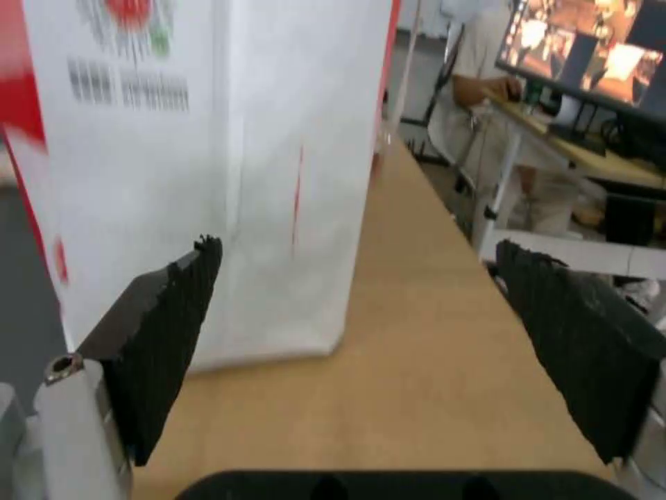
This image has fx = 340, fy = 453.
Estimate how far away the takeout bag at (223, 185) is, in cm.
20.6
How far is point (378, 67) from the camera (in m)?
0.217
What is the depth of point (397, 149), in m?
0.715
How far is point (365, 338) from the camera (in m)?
0.322
